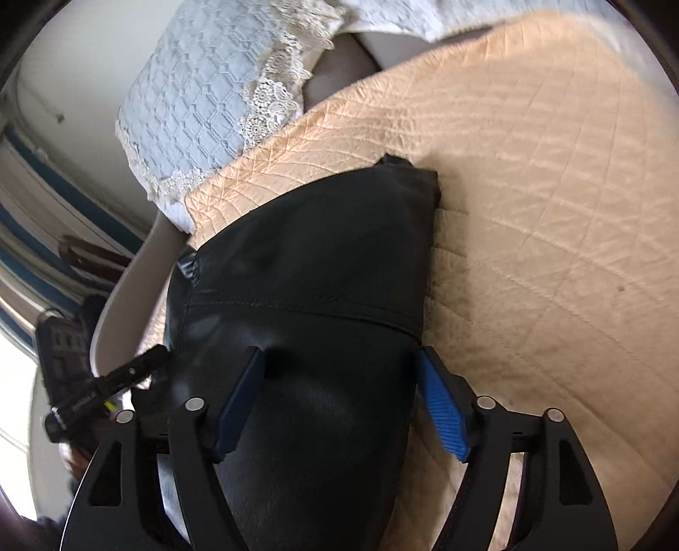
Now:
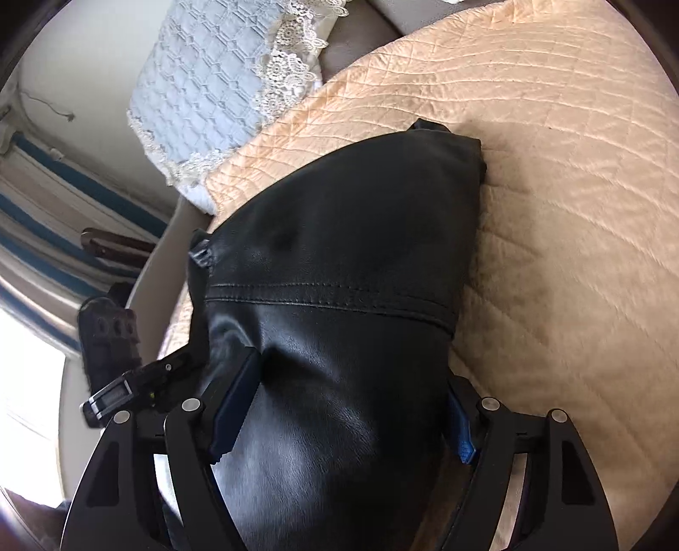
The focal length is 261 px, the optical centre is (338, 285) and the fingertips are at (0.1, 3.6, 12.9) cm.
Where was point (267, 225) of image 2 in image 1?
[253, 243]
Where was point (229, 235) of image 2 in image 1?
[216, 250]
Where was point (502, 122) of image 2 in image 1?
[459, 155]
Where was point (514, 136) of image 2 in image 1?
[467, 167]
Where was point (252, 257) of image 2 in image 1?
[237, 270]
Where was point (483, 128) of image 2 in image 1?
[442, 160]
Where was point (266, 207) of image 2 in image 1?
[250, 224]
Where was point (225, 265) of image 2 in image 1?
[209, 277]
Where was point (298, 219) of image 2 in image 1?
[280, 239]
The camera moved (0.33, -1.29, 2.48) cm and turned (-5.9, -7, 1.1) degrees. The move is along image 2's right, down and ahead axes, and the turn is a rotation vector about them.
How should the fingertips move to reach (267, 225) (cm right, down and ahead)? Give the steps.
Match in image 1: (253, 243)
Lens distortion: too large to triangulate
Depth by eye ≈ 12.3 cm
Right of the camera ≈ -3.5 cm
Down from the camera ≈ -3.0 cm
From the fingertips = (right, down, depth) − fingertips = (-3.5, -3.0, 12.3) − (0.1, 3.6, 12.9) = (-3.6, -6.6, -0.6) cm
Is that point where the fingertips would close? no
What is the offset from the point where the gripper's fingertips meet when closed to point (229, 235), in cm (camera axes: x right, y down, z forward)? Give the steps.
Match in image 1: (216, 250)
Lens distortion: too large to triangulate
Depth by eye ≈ 13.7 cm
Right of the camera ≈ -6.2 cm
Down from the camera ≈ -2.8 cm
From the fingertips = (right, down, depth) − fingertips = (-6.2, -2.8, 13.7) − (0.1, 3.6, 12.9) = (-6.3, -6.4, 0.8) cm
Is that point where the fingertips would close? no
